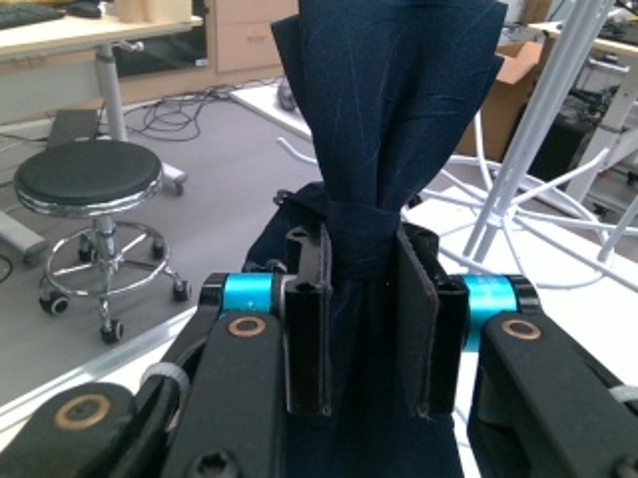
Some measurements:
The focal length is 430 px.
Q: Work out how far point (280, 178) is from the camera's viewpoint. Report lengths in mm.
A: 1884 millimeters
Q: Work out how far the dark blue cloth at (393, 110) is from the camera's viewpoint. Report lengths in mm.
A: 93 millimeters
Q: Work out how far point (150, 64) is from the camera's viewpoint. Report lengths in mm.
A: 2311 millimeters
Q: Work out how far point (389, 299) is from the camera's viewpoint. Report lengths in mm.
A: 103 millimeters
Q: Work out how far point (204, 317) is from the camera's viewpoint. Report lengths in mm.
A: 80 millimeters
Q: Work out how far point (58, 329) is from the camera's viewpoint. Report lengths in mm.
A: 1121 millimeters
